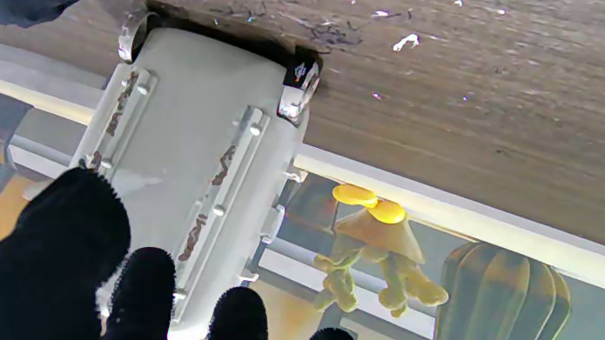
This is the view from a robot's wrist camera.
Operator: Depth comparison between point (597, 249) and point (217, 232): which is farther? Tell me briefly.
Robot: Of point (597, 249) and point (217, 232), the one farther from the camera is point (597, 249).
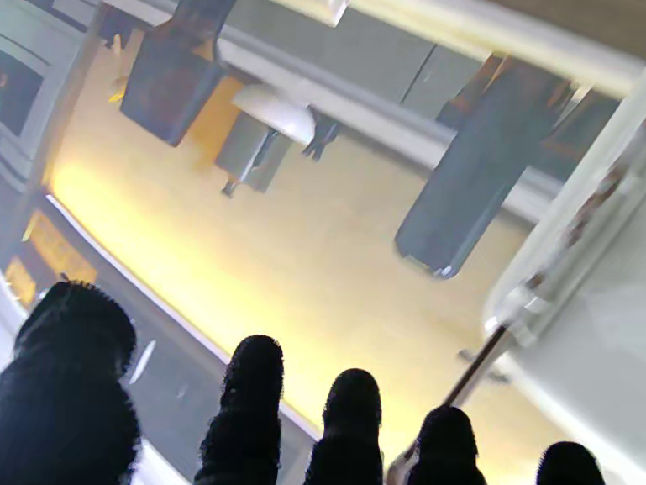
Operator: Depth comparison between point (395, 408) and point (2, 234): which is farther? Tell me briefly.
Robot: Of point (395, 408) and point (2, 234), the one farther from the camera is point (2, 234).
